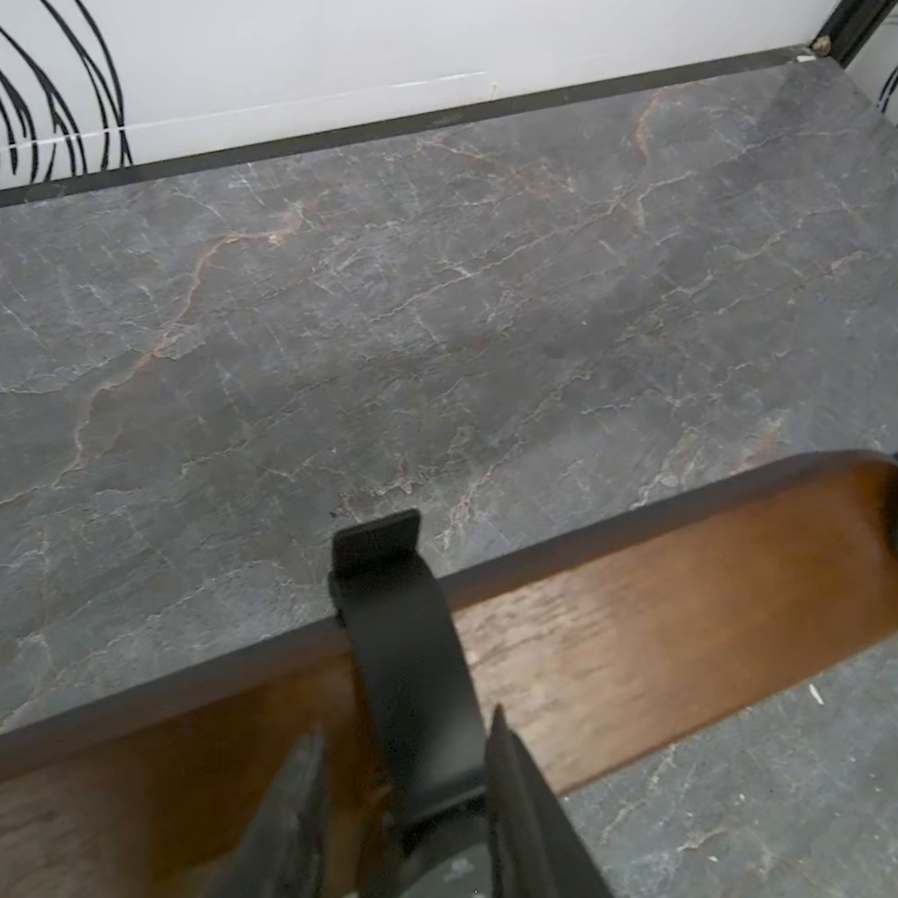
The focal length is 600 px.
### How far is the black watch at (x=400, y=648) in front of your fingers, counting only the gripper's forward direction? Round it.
0.02 m.

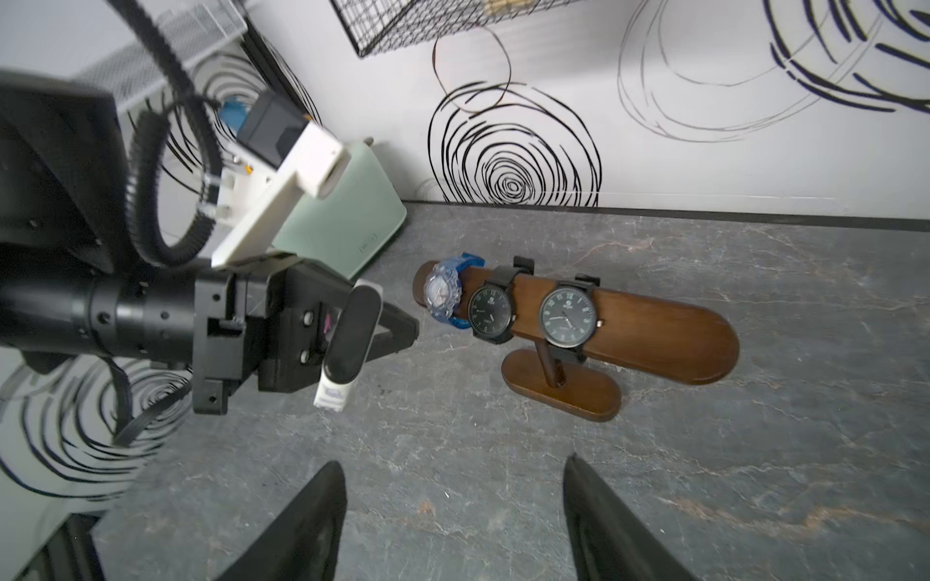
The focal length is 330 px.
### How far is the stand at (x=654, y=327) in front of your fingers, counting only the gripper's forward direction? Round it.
0.11 m.

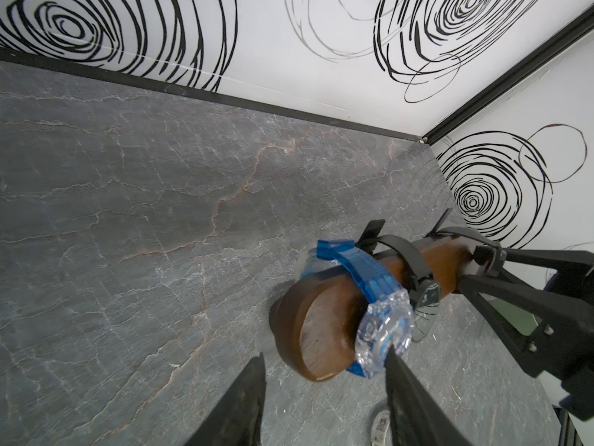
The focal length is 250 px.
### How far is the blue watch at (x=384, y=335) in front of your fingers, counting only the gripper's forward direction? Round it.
0.02 m.

